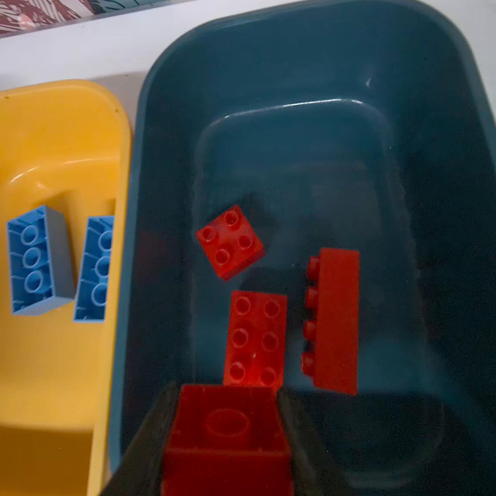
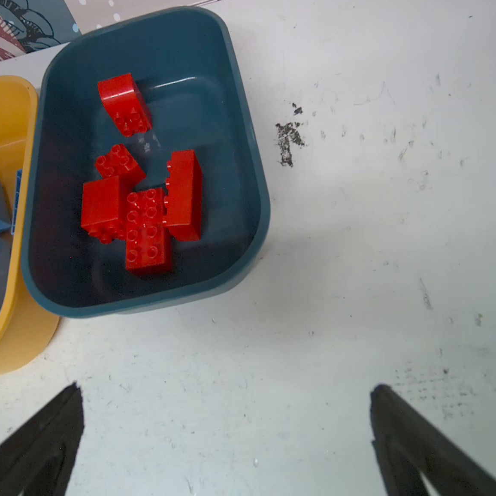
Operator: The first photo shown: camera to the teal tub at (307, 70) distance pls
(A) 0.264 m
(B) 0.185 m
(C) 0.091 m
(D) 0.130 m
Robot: B
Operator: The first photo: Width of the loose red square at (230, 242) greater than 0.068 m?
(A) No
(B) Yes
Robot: A
